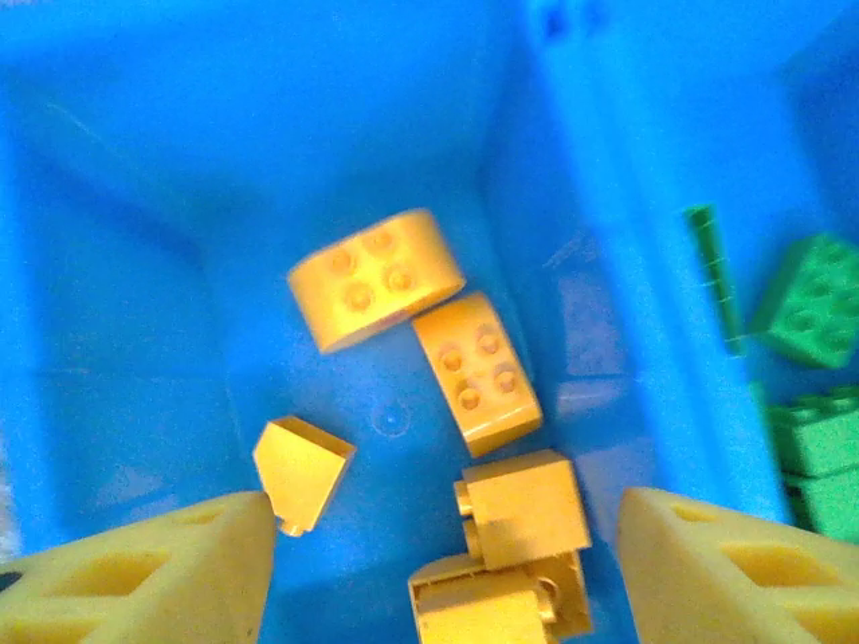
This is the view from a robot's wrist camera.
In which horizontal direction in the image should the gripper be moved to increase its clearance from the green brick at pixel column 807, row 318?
left

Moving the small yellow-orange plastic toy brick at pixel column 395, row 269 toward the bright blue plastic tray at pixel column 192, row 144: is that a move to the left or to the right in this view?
left

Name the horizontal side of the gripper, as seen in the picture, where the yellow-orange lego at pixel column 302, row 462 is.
left

